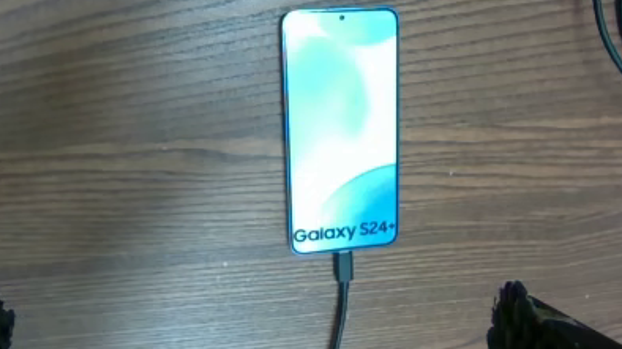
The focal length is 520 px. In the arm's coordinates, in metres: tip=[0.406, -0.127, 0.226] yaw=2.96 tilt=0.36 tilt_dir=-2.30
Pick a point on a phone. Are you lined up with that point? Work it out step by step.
Phone: pixel (340, 40)
Spot straight below the gripper: (183, 133)
Gap right in the image ≈ 0.097 m
Gap up in the image ≈ 0.058 m
Image right, in the arm's axes = (cos(yaw), sin(yaw)) = (cos(2.96), sin(2.96)) = (-0.984, 0.181)
Image up, in the arm's axes = (-sin(yaw), cos(yaw)) = (-0.181, -0.984)
Move = gap right · image right + gap up · image up = 0.097 · (-0.984, 0.181) + 0.058 · (-0.181, -0.984) = (-0.106, -0.040) m
Target = tip + move = (0.406, -0.127) + (-0.106, -0.040) = (0.300, -0.167) m
Length of the move = √((-0.106)² + (-0.040)²) = 0.113 m
Lined up (within 0.02 m)? 0.113 ≥ 0.02, so no
